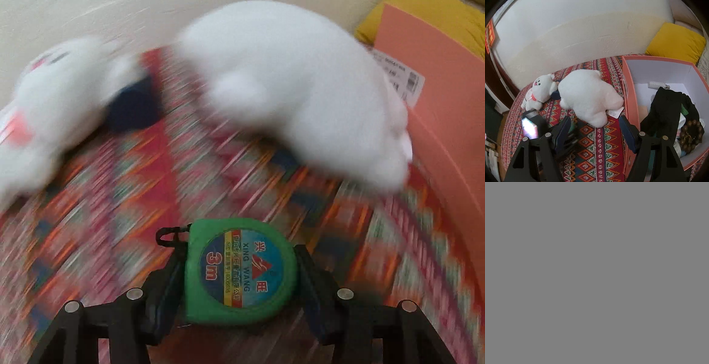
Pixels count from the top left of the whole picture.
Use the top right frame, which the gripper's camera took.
More than 120 mm wide: is that true of the large white plush toy at (588, 95)? Answer: Yes
Work out how far the white light bulb at (658, 84) is from the camera's viewpoint. I need it in millimeters. Number only. Answer: 255
How much distance separates the camera from the smaller white plush bear at (541, 92)? I need it in millimeters. Number only. Answer: 317
